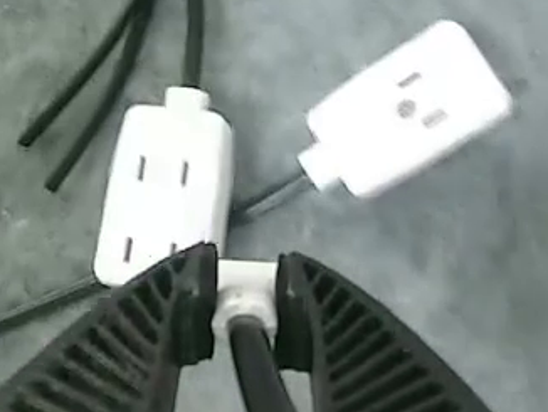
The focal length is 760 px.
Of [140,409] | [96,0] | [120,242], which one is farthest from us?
[96,0]

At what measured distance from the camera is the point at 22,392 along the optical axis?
0.095 m

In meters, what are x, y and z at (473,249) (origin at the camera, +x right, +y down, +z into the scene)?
(0.058, 0.013, 0.223)

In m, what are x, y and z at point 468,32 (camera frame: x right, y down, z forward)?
(0.059, -0.053, 0.228)

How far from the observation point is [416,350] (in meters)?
0.105

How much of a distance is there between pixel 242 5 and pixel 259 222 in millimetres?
68

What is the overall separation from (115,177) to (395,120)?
0.256 feet

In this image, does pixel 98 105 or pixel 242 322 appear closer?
pixel 242 322

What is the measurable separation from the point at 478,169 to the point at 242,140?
0.070 m

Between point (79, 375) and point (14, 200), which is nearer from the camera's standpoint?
point (79, 375)

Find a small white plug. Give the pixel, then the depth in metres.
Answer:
(236, 293), 0.129 metres

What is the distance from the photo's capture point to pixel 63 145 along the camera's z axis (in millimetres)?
232

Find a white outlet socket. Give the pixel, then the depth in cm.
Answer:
[165, 189], 20.4 cm

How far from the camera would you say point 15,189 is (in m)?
0.230

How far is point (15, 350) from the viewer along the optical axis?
224mm

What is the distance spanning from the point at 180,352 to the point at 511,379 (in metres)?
0.135

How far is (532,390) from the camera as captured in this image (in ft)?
0.716

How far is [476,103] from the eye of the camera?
0.672ft

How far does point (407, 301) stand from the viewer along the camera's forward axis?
0.733 feet
